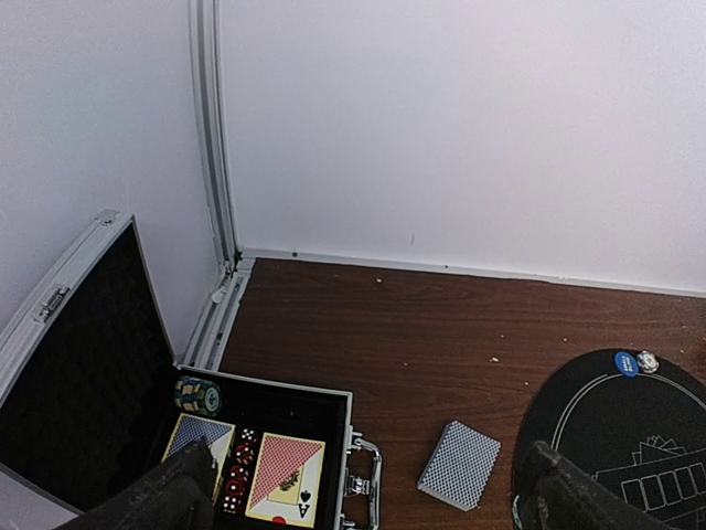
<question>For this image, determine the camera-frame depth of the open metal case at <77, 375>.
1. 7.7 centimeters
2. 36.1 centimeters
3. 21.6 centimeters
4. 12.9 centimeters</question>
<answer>3</answer>
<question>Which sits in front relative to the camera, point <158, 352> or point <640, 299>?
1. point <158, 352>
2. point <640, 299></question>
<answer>1</answer>
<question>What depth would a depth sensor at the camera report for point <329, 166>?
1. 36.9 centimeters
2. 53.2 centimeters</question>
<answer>2</answer>
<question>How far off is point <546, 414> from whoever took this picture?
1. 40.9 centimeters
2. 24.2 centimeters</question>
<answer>1</answer>
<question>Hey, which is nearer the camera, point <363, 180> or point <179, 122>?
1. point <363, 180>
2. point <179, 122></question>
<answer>2</answer>
